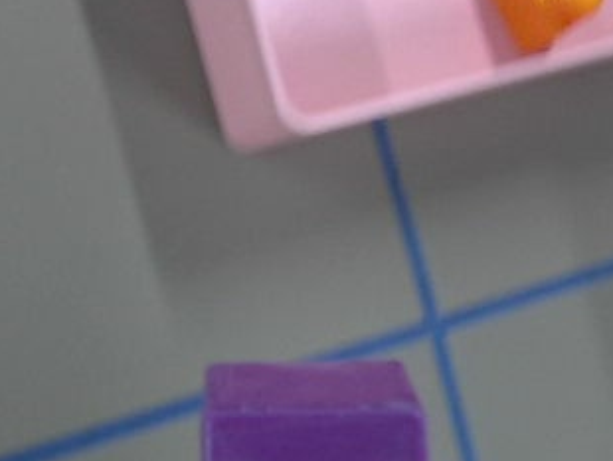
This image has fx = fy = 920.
Q: how much further is point x=528, y=277 than point x=117, y=450 from the cam
A: 9.0cm
Q: Calculate the distance from point x=117, y=450 to point x=32, y=82.
A: 18.9cm
Q: Estimate how far from the lens point x=52, y=281 is.
A: 45.0cm
Q: What's the distance to point x=125, y=291 from the camera position?
A: 46.2cm
Q: Next, the distance between point x=58, y=440 and point x=125, y=291.
A: 8.0cm
Q: I'd like to know the distance between point x=317, y=260 and point x=528, y=277.
A: 13.1cm
Q: What's the camera depth reading for point x=317, y=260?
A: 50.0cm
